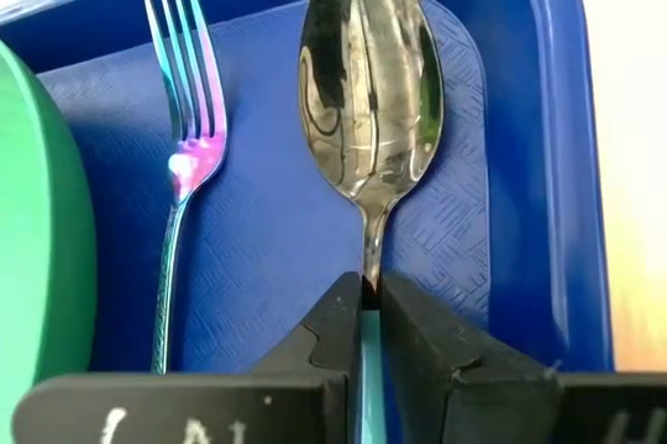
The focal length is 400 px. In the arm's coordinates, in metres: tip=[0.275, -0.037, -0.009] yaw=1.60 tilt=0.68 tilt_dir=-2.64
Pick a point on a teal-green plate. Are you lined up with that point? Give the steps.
Teal-green plate: pixel (15, 246)
Where the gripper would land, going straight down: (372, 296)
Gap right in the image ≈ -0.154 m
Gap up in the image ≈ 0.026 m
Image right, in the arm's axes = (cos(yaw), sin(yaw)) = (cos(1.60), sin(1.60)) = (-0.029, 1.000)
Image up, in the arm's axes = (-sin(yaw), cos(yaw)) = (-1.000, -0.029)
Move = gap right × image right + gap up × image up = -0.154 × (-0.029, 1.000) + 0.026 × (-1.000, -0.029) = (-0.022, -0.155) m
New position = tip + move = (0.275, -0.037) + (-0.022, -0.155) = (0.253, -0.192) m
Length of the move = √((-0.022)² + (-0.155)²) = 0.157 m
Lined up (within 0.02 m)? 0.157 ≥ 0.02, so no
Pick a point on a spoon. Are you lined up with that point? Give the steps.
Spoon: pixel (369, 62)
Where the gripper would land, going straight down: (372, 296)
Gap right in the image ≈ 0.005 m
Gap up in the image ≈ 0.066 m
Image right, in the arm's axes = (cos(yaw), sin(yaw)) = (cos(1.60), sin(1.60)) = (-0.029, 1.000)
Image up, in the arm's axes = (-sin(yaw), cos(yaw)) = (-1.000, -0.029)
Move = gap right × image right + gap up × image up = 0.005 × (-0.029, 1.000) + 0.066 × (-1.000, -0.029) = (-0.066, 0.003) m
New position = tip + move = (0.275, -0.037) + (-0.066, 0.003) = (0.209, -0.034) m
Length of the move = √((-0.066)² + 0.003²) = 0.066 m
Lined up (within 0.02 m)? 0.066 ≥ 0.02, so no
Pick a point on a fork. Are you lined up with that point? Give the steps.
Fork: pixel (194, 90)
Where the gripper would land, going straight down: (372, 296)
Gap right in the image ≈ -0.061 m
Gap up in the image ≈ 0.074 m
Image right, in the arm's axes = (cos(yaw), sin(yaw)) = (cos(1.60), sin(1.60)) = (-0.029, 1.000)
Image up, in the arm's axes = (-sin(yaw), cos(yaw)) = (-1.000, -0.029)
Move = gap right × image right + gap up × image up = -0.061 × (-0.029, 1.000) + 0.074 × (-1.000, -0.029) = (-0.072, -0.063) m
New position = tip + move = (0.275, -0.037) + (-0.072, -0.063) = (0.203, -0.100) m
Length of the move = √((-0.072)² + (-0.063)²) = 0.096 m
Lined up (within 0.02 m)? 0.096 ≥ 0.02, so no
